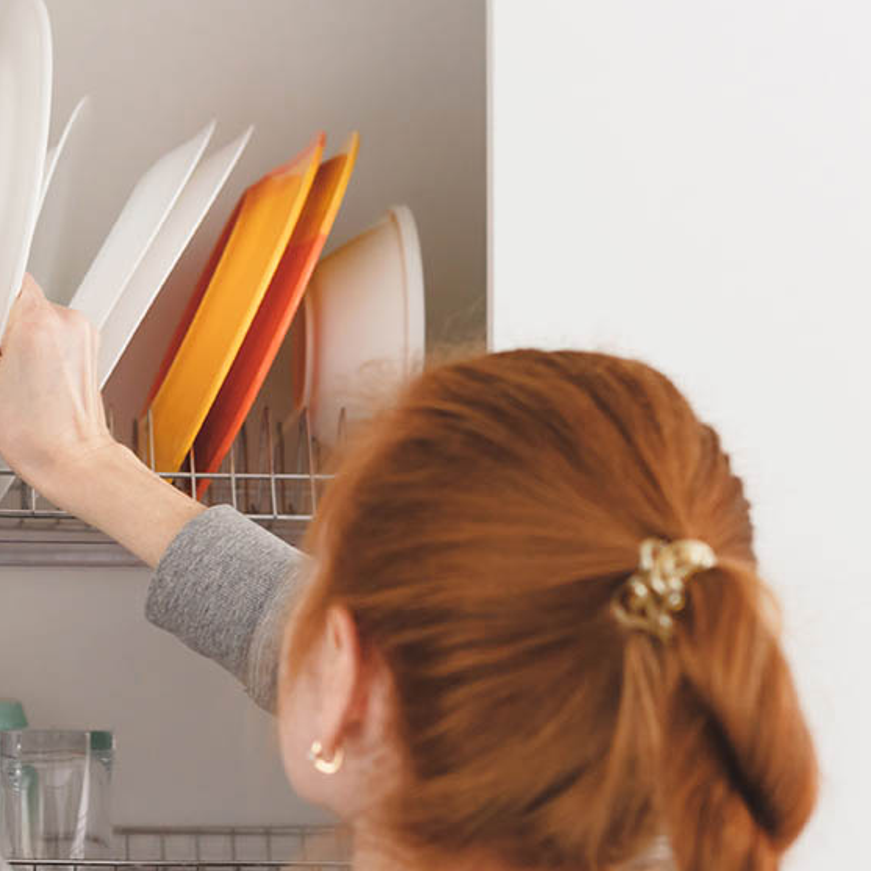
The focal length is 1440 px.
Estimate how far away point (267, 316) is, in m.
0.950
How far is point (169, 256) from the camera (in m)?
0.919
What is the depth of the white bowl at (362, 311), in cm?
96.8
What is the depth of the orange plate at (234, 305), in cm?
93.9
